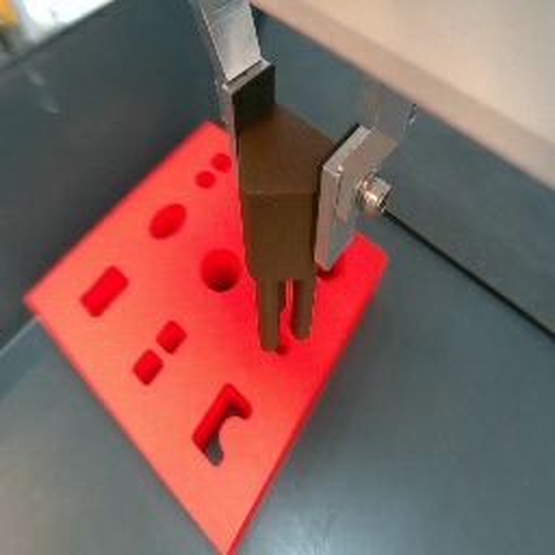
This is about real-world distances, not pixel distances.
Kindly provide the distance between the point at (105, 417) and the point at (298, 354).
~17.5 centimetres
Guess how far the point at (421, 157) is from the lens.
It's about 37.3 centimetres away.
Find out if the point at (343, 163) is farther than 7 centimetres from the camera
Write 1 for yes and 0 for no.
1
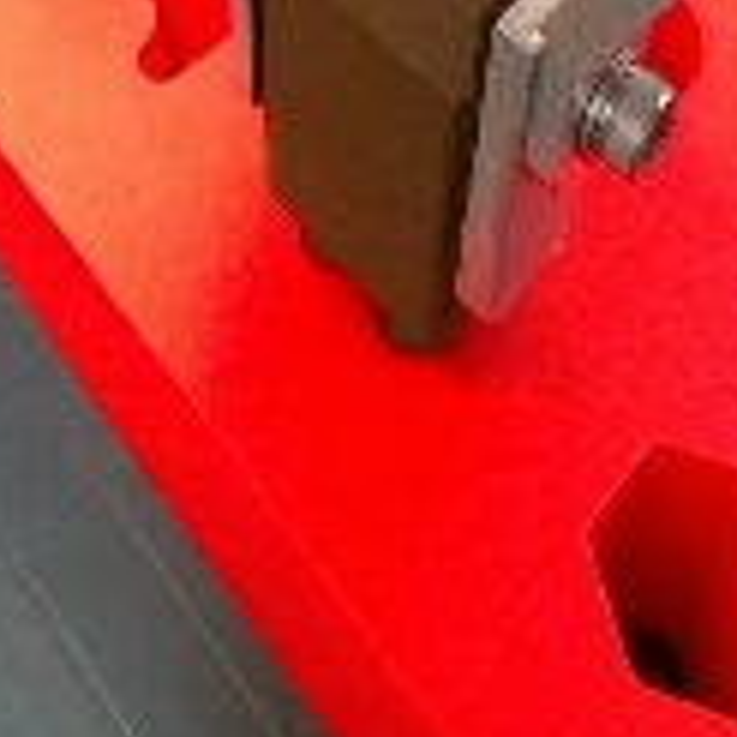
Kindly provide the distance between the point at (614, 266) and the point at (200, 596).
~9.6 centimetres
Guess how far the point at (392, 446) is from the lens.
It's about 15.4 centimetres away.
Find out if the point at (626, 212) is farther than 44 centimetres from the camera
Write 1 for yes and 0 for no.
0
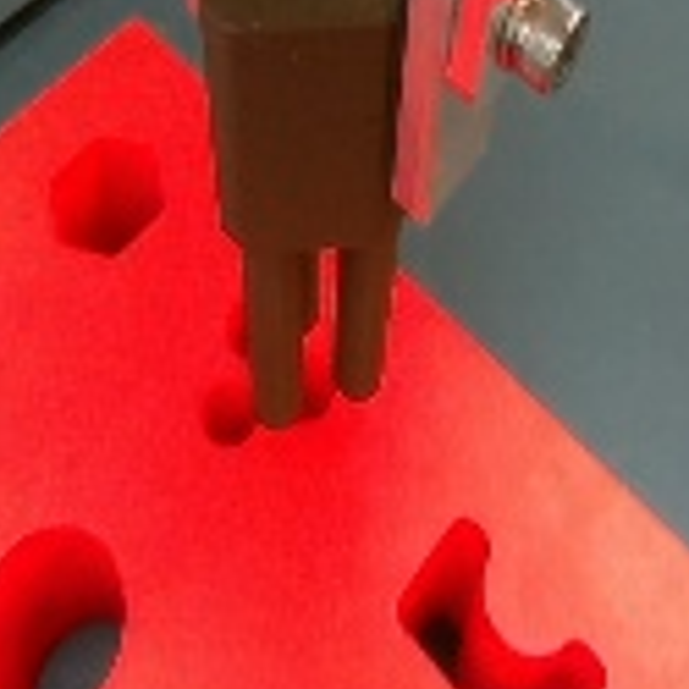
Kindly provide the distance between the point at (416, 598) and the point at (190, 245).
~9.4 centimetres
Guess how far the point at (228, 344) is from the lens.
It's about 23.1 centimetres away.
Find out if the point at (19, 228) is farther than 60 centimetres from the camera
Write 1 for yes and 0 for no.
0
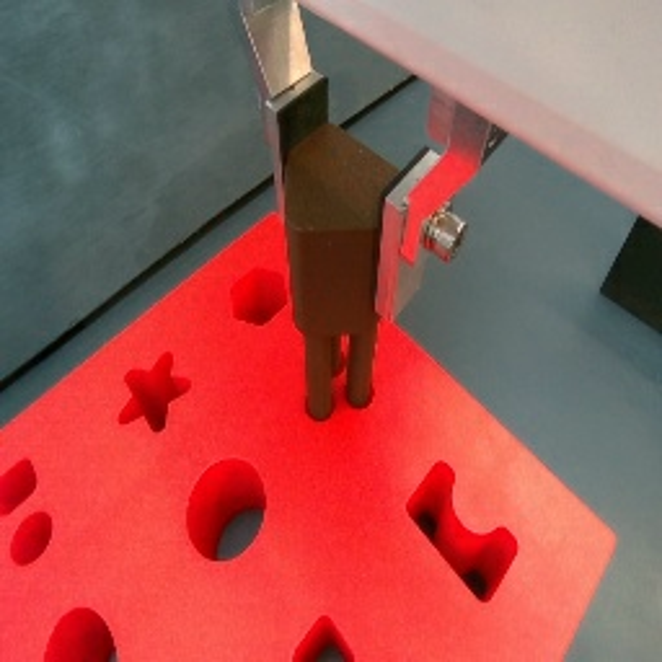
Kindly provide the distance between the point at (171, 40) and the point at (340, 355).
~25.7 centimetres
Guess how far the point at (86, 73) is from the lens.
It's about 29.7 centimetres away.
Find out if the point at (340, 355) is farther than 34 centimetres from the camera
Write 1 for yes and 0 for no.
0
